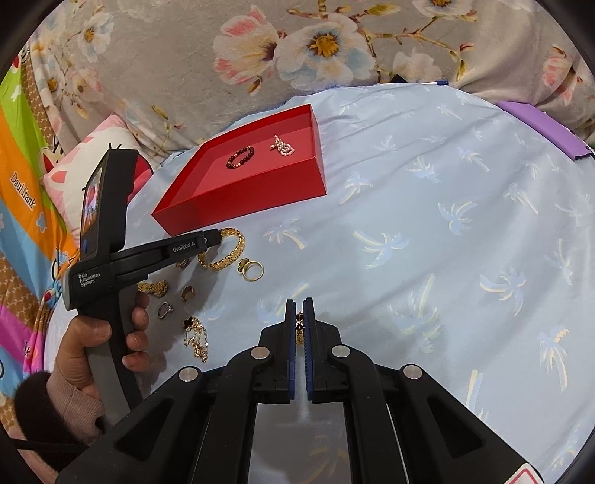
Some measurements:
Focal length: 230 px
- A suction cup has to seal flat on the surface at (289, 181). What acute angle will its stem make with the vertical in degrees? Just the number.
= 90
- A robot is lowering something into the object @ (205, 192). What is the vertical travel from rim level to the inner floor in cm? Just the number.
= 4.7
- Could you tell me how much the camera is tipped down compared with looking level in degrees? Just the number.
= 43
